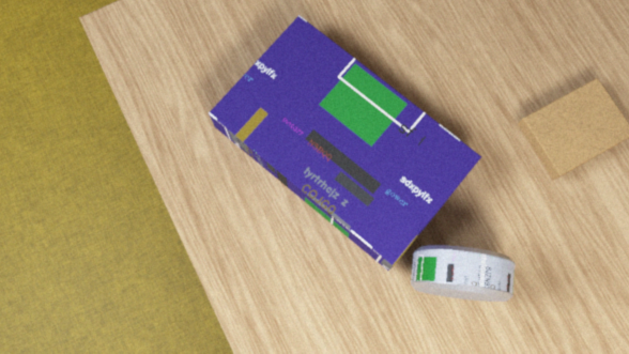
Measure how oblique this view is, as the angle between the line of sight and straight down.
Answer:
13 deg
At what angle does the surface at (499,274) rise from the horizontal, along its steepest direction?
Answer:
32 deg
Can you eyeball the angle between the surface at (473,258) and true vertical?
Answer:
89 deg
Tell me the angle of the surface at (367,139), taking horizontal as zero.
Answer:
0 deg
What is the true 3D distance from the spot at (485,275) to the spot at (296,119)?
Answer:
8.3 inches
